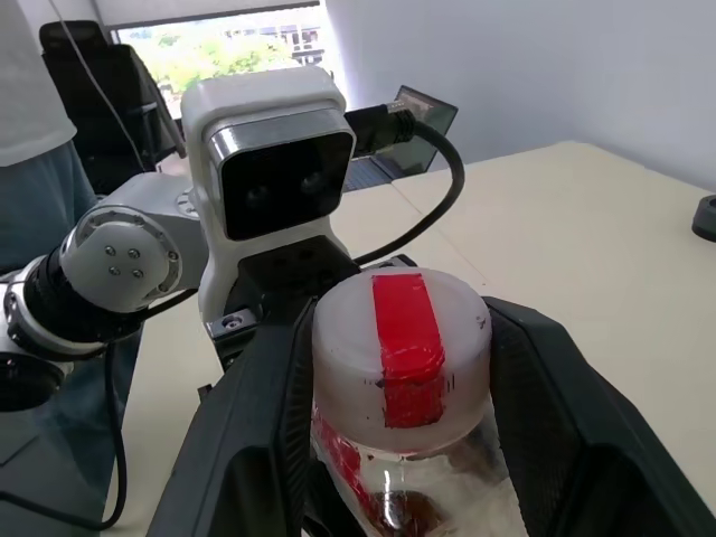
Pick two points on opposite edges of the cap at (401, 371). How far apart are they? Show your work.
Actual size ≈ 3.9 cm
Opposite edges: (401, 267), (401, 452)
Size in the image = 452 - 267 = 185 px
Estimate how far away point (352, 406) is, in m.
0.083
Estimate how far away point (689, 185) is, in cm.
58.1
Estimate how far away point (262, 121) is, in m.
0.116
